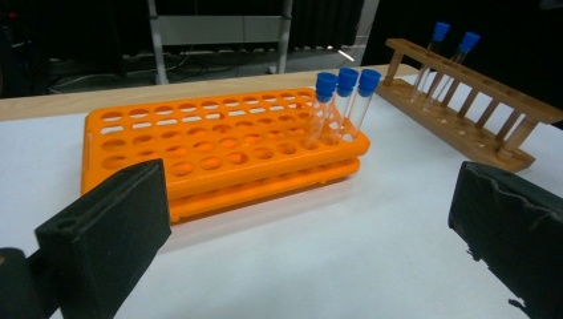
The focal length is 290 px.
**Question:** What depth would a depth sensor at the camera report for the orange rack @ (219, 142) in cm? Leave out the unit.
**Answer:** 25.3

**Question:** What's the camera's distance to the spot at (85, 172) in cm? Leave out the unit.
**Answer:** 20.7

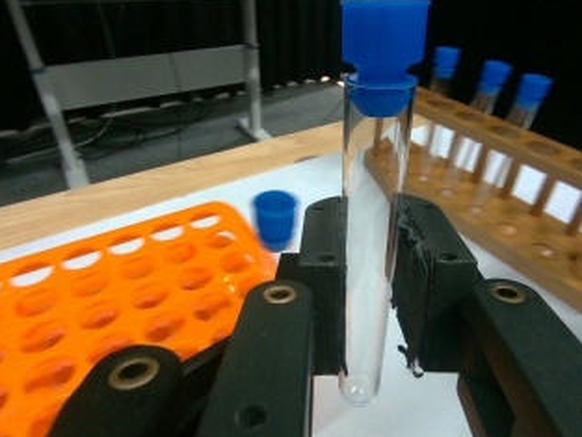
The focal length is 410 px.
**Question:** What depth would a depth sensor at the camera report for the tube @ (370, 225) in cm? Leave out the unit.
**Answer:** 7.8

**Question:** What's the camera's distance to the spot at (233, 67) in cm? Leave out the unit.
**Answer:** 172.8

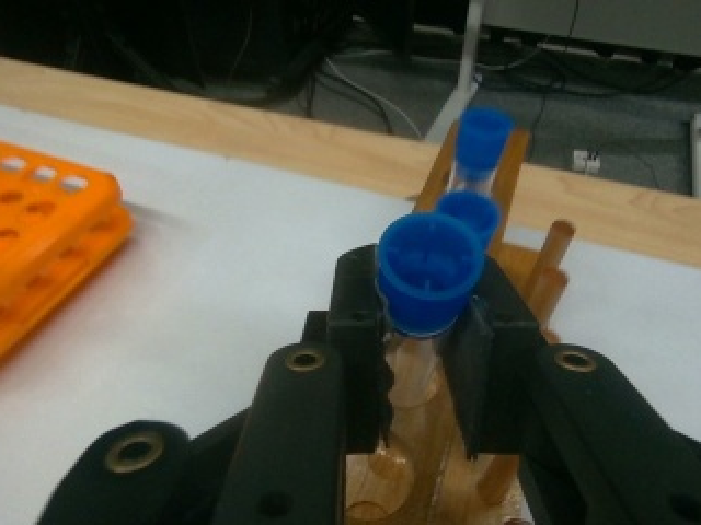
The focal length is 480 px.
**Question:** What depth would a depth sensor at the camera report for the spot at (301, 95) in cm? Leave out the unit.
**Answer:** 169.6

**Question:** What's the camera's distance to the spot at (669, 241) in cm? Leave out the unit.
**Answer:** 30.7

